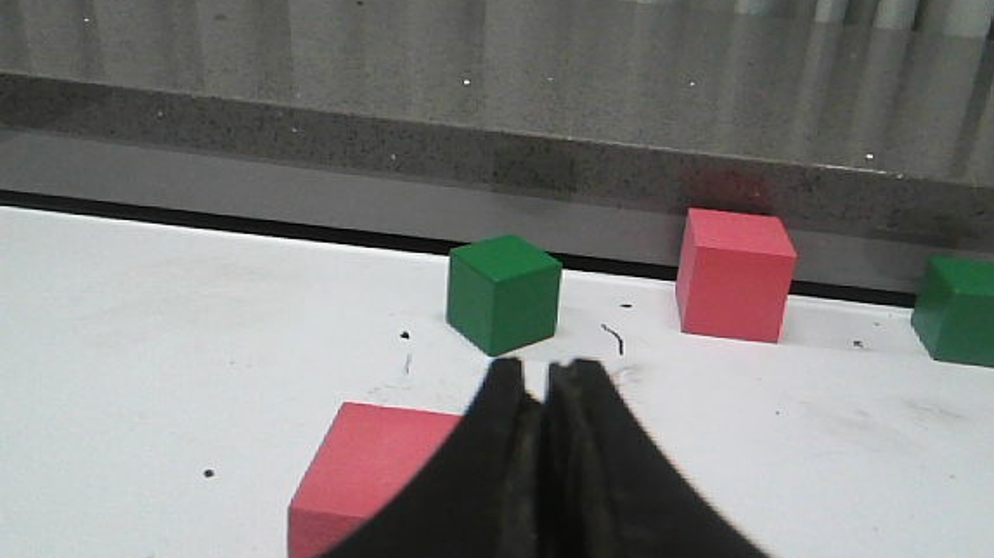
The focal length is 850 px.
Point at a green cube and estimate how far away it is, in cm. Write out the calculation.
Pixel: (504, 291)
Edges: (446, 292), (559, 298)
Size in pixels = √((559 − 446)² + (298 − 292)²) = 113 px
Physical size ≈ 6.6 cm
Depth = focal length × physical size ÷ size in pixels = 850 × 6.6 ÷ 113 = 49.6 cm
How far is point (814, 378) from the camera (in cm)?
49.5
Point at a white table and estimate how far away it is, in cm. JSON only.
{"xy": [141, 371], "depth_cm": 44.0}
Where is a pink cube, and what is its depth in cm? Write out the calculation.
Pixel: (355, 479)
Edges: (288, 548), (406, 407)
Size in pixels = √((406 − 288)² + (548 − 407)²) = 184 px
Physical size ≈ 6.4 cm
Depth = focal length × physical size ÷ size in pixels = 850 × 6.4 ÷ 184 = 29.6 cm
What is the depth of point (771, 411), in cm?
46.2
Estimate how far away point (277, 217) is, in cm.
60.3
